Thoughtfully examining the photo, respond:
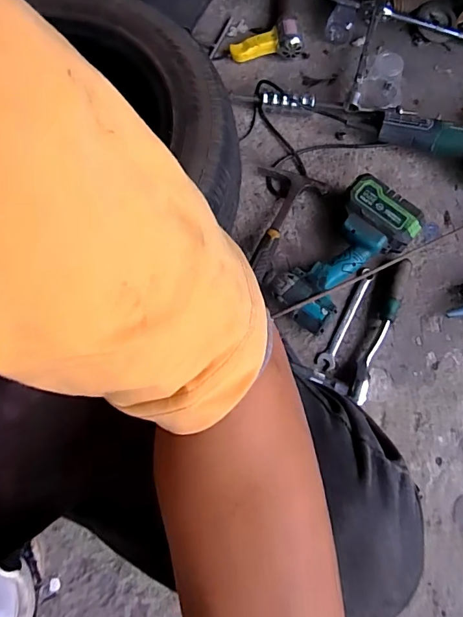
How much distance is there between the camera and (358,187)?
67.6 cm

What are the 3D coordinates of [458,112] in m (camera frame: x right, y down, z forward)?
(0.451, -0.395, 0.769)

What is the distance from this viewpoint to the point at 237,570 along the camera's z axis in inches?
7.62

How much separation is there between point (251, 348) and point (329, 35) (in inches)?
35.07

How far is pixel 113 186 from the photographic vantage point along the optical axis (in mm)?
145

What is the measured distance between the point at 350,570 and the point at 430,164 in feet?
2.377

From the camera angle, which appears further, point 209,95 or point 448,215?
point 448,215

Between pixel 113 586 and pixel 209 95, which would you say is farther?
pixel 113 586

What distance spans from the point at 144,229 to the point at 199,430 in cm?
9.3

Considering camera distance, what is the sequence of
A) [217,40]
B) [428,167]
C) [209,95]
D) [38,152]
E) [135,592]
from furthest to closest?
[217,40], [428,167], [135,592], [209,95], [38,152]

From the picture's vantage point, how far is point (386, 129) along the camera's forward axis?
2.365 feet

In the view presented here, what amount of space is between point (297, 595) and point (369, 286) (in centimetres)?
59.0

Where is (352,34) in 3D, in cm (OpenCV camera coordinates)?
(25.9, -59.2, 81.8)

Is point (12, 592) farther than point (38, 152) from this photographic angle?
Yes

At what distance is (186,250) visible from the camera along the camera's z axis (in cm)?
16.8

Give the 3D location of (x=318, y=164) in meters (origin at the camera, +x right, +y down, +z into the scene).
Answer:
(0.166, -0.282, 0.775)

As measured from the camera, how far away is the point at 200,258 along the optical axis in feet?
0.563

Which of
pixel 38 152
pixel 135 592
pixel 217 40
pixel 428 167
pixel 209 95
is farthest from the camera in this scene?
pixel 217 40

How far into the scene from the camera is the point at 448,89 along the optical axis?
787mm

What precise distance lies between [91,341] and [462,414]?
2.204 ft

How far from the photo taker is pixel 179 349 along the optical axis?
16.9 cm

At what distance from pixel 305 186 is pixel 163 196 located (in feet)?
2.054

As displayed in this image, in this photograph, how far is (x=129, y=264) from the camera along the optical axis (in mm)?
151
